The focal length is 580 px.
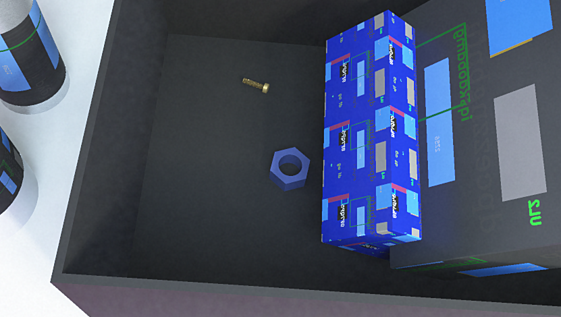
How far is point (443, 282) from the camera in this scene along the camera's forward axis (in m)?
0.491

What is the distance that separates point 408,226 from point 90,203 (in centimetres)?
20.3

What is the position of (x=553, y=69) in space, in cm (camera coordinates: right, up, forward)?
(16.3, 5.4, 34.8)

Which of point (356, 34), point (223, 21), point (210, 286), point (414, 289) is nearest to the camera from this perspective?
point (210, 286)

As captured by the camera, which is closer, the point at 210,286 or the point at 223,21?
the point at 210,286

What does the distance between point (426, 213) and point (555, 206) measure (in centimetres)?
9.0

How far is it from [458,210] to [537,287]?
6.92 inches

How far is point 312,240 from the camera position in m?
0.499

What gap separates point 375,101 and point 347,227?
0.302 feet

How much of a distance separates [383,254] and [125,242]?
0.201 metres

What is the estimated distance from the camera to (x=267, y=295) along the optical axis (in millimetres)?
308

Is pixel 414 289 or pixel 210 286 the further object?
pixel 414 289

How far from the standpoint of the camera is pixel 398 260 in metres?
0.404

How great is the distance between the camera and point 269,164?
0.528m

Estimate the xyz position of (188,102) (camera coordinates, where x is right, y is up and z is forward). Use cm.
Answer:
(-8.7, 5.3, 55.0)

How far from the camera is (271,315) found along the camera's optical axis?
1.160ft

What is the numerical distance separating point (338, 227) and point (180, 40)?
0.914 feet

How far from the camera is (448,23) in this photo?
0.426 meters

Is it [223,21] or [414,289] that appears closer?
[414,289]

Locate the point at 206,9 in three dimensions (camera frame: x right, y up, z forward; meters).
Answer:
(-0.070, 0.141, 0.548)

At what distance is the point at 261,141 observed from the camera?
537 millimetres

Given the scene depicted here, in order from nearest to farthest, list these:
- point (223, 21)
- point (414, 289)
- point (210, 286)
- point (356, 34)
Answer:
point (210, 286) → point (356, 34) → point (414, 289) → point (223, 21)

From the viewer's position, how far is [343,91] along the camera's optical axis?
1.451 feet
